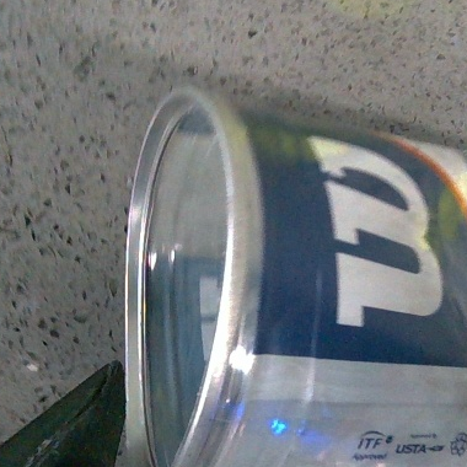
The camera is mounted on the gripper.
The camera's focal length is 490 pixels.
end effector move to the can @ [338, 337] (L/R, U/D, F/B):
2 mm to the right, 20 mm up, 11 mm back
